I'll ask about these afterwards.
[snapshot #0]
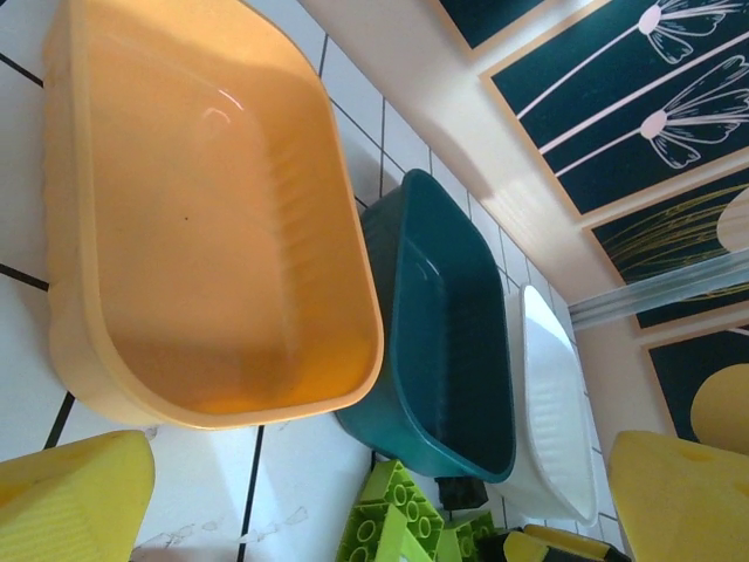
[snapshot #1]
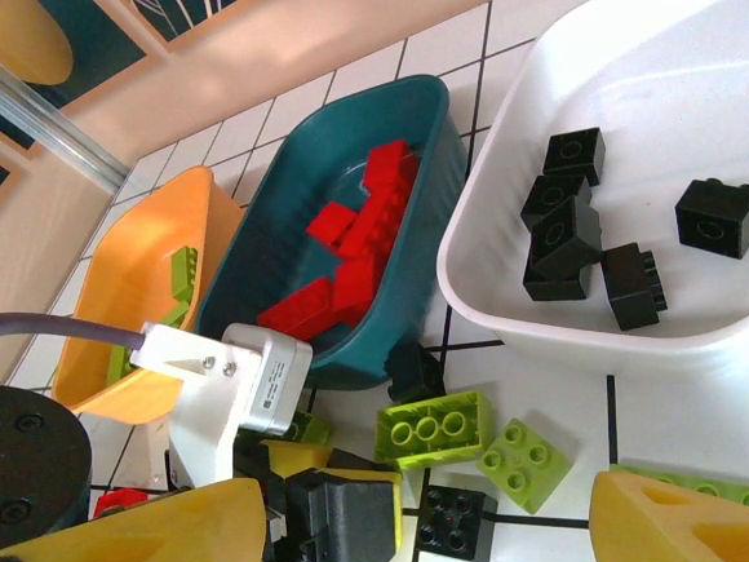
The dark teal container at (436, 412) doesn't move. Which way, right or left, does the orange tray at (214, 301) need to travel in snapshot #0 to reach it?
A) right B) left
A
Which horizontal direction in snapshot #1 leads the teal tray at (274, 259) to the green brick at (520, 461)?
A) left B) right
B
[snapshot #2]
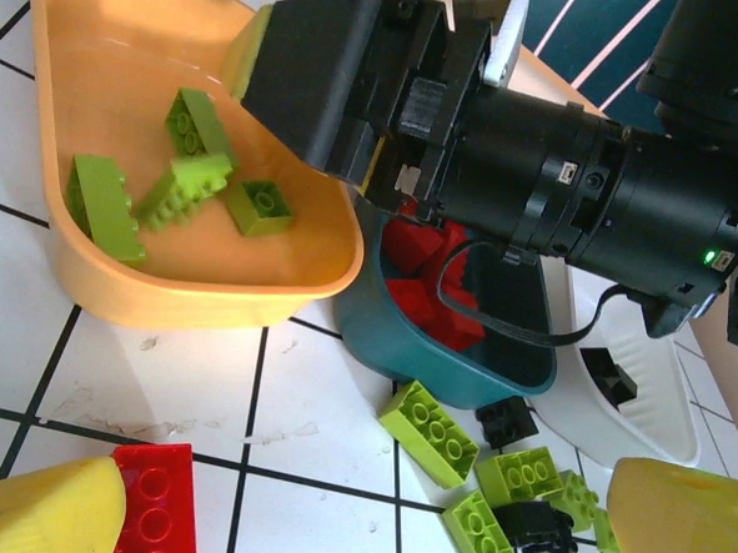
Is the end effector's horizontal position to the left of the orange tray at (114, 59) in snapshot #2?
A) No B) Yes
A
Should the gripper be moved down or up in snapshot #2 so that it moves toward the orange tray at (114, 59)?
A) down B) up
B
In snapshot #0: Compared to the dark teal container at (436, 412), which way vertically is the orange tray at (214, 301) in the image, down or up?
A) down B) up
B
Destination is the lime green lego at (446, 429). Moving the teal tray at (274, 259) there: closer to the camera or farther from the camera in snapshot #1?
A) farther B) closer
B
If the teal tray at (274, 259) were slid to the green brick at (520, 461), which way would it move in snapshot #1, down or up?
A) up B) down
B
